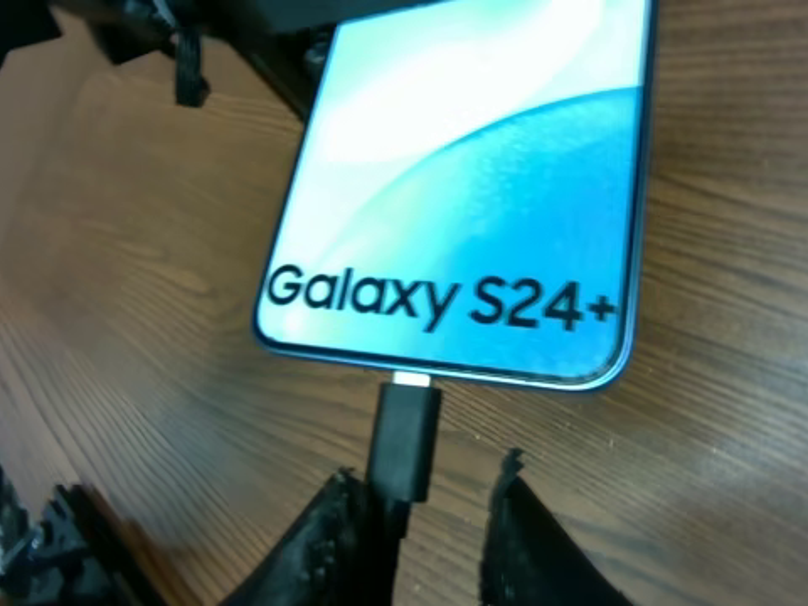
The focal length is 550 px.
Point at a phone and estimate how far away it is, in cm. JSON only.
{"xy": [453, 268], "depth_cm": 10.1}
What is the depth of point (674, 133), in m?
0.277
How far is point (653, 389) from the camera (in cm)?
24.8
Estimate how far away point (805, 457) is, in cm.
21.3
